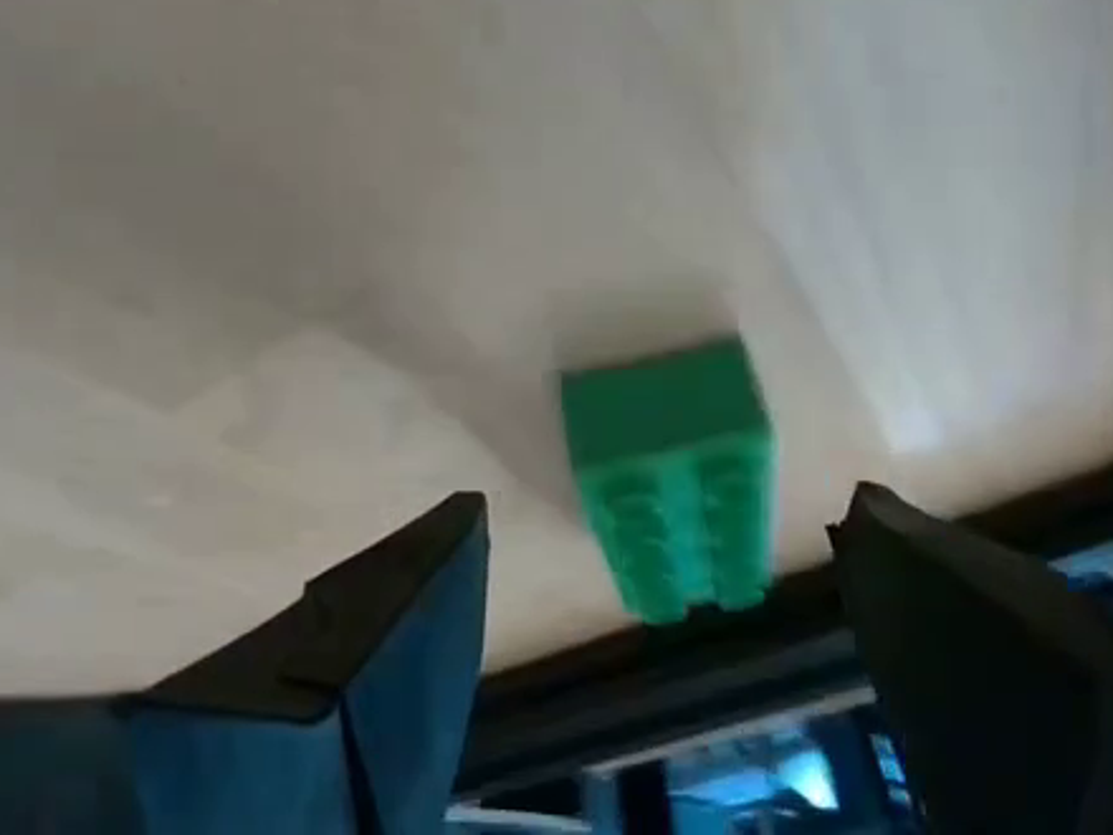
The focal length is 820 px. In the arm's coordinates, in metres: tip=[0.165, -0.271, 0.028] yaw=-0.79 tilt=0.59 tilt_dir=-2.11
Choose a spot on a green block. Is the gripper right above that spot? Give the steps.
Green block: at (664, 474)
Going straight down, the gripper lands at: (619, 340)
Offset right in the picture ~ 0.004 m
Offset up in the picture ~ -0.013 m
Picture right, in the arm's axes = (cos(yaw), sin(yaw)) = (cos(-0.79), sin(-0.79)) = (0.704, -0.710)
Picture up, in the arm's axes = (-sin(yaw), cos(yaw)) = (0.710, 0.704)
Move = offset right * picture right + offset up * picture up = 0.004 * (0.704, -0.710) + (-0.013) * (0.710, 0.704) = (-0.006, -0.012) m
New position = tip + move = (0.165, -0.271) + (-0.006, -0.012) = (0.159, -0.283) m
Distance to move = sqrt((-0.006)**2 + (-0.012)**2) = 0.013 m
Lined up (within 0.02 m)? 0.013 < 0.02, so yes
